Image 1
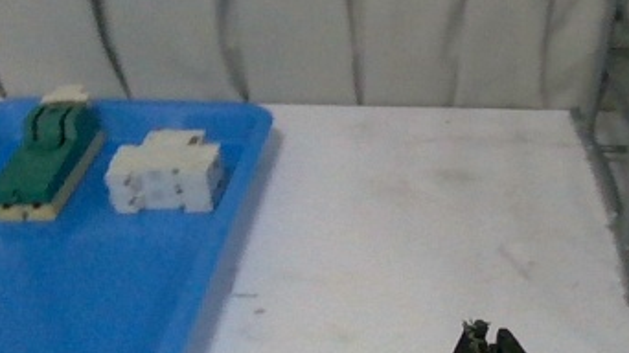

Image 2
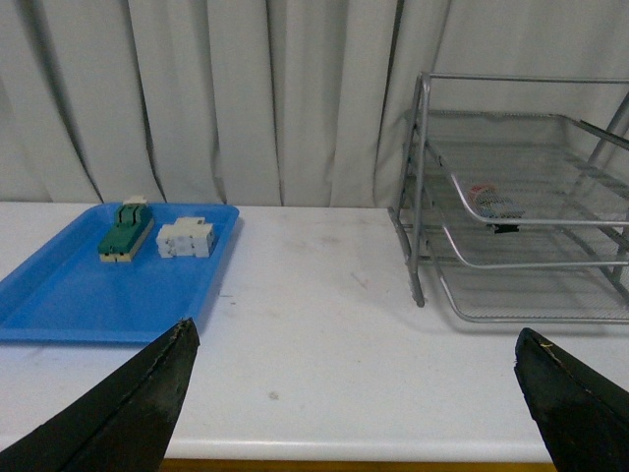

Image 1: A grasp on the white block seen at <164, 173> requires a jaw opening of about 8 centimeters.
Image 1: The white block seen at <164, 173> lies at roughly 54 centimeters from the camera.
